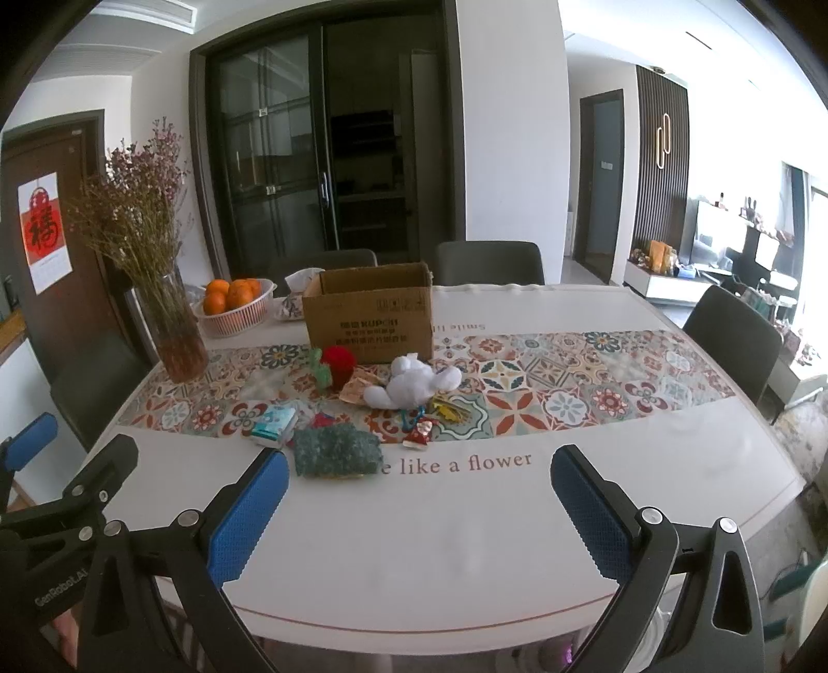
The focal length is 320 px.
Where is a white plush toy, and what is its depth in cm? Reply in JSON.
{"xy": [412, 384], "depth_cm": 48.0}
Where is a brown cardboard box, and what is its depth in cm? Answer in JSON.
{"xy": [375, 311], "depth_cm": 54.9}
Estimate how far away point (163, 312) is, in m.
0.51
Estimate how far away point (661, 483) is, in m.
0.34
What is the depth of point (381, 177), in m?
1.69
